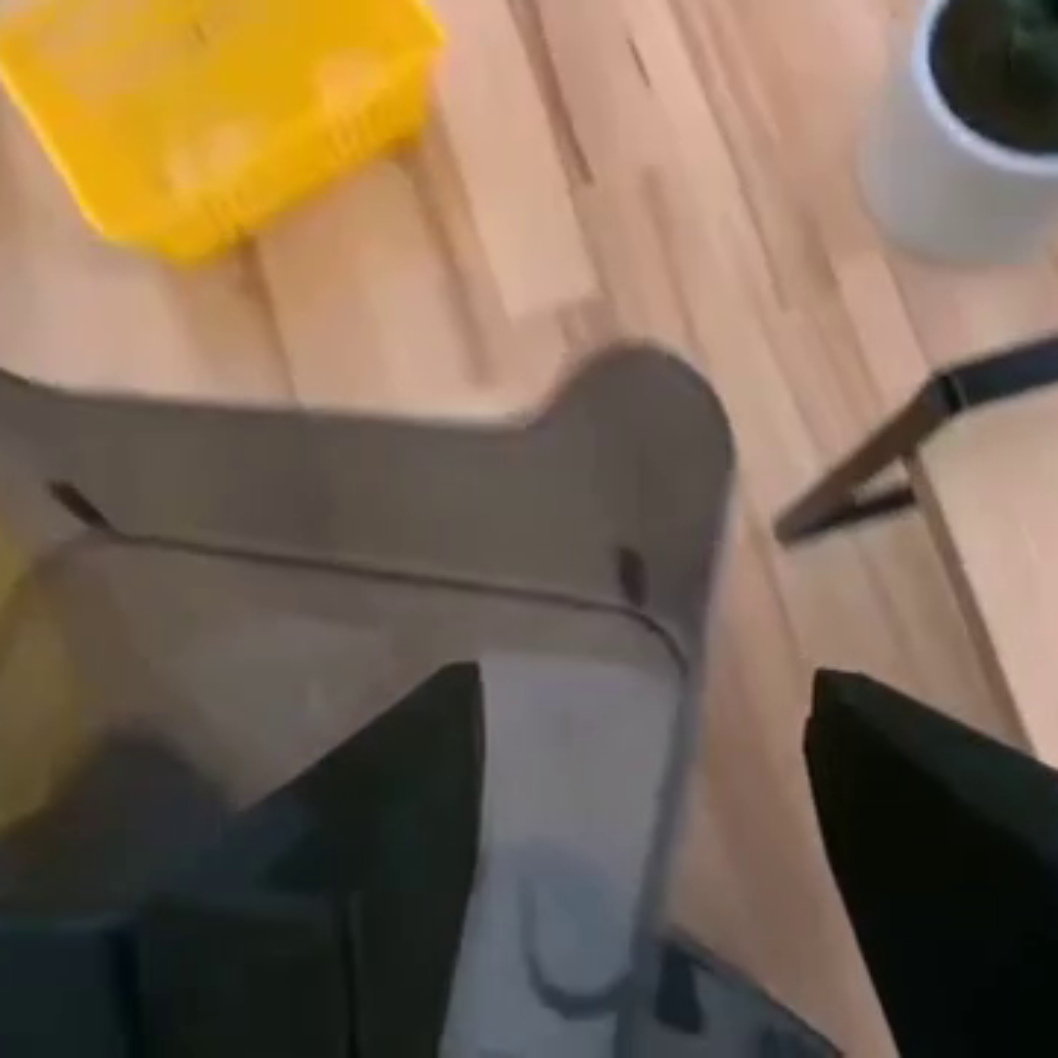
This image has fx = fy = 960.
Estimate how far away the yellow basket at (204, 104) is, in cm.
38.5
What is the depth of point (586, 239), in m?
0.41
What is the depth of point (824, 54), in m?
0.43
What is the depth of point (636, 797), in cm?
18.9
